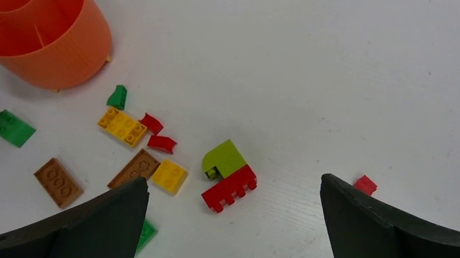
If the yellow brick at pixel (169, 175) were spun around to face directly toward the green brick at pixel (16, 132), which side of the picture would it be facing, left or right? Left.
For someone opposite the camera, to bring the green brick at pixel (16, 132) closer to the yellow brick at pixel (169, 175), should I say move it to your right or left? Left.
